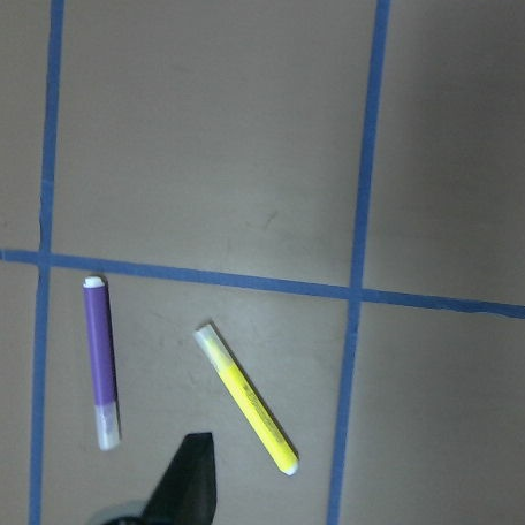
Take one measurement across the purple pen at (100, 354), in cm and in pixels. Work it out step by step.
Real size ≈ 14.0 cm
Edges: (93, 276), (110, 448)
Size in the image = √((110 - 93)² + (448 - 276)²) = 173 px
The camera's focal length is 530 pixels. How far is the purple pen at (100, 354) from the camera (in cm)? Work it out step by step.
Depth = focal length · real size / size in the image = 530 · 14.0 / 173 = 42.9 cm
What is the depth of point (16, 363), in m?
0.42
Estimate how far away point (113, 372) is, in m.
0.42
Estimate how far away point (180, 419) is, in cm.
42.8
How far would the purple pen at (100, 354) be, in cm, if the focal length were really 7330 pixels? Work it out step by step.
Depth = focal length · real size / size in the image = 7330 · 14.0 / 173 = 593.2 cm
